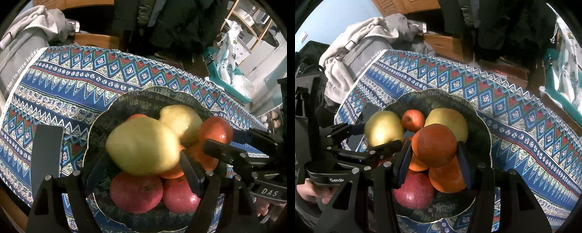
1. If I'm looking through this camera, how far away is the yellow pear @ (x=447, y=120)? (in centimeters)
About 16.0 centimetres.
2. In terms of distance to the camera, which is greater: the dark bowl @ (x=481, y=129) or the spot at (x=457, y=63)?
The spot at (x=457, y=63).
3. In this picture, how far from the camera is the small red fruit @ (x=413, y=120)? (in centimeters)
About 20.4 centimetres.
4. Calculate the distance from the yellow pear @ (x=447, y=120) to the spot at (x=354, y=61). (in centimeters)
About 46.8 centimetres.
